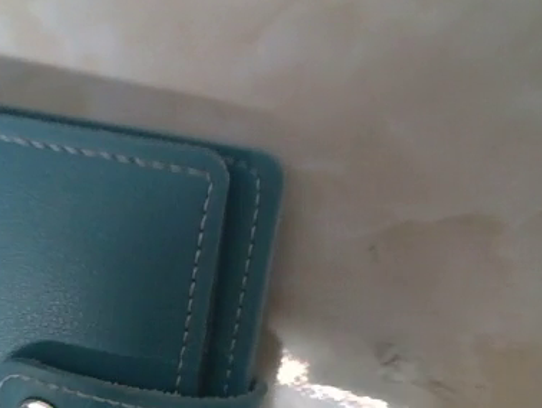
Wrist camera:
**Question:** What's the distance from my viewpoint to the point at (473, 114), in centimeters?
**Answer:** 9.4 cm

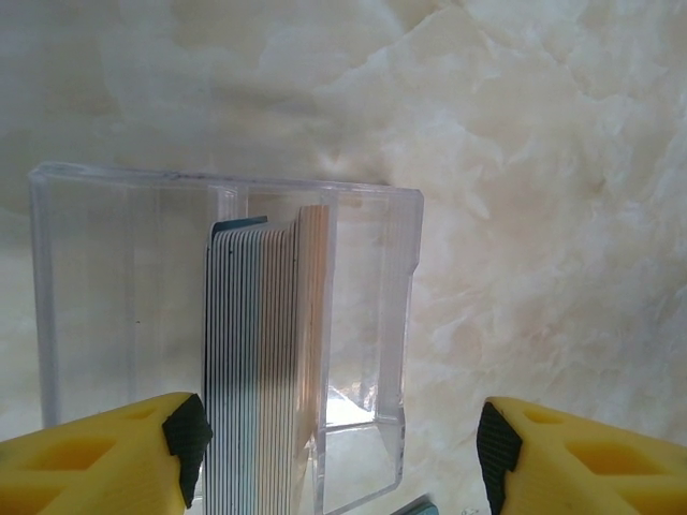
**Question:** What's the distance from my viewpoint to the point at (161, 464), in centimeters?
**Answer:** 7.5 cm

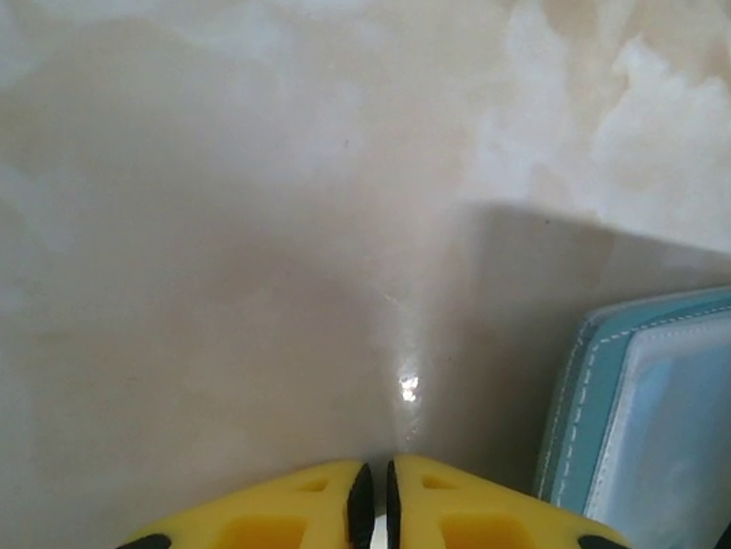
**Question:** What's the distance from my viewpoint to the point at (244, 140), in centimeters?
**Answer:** 7.0 cm

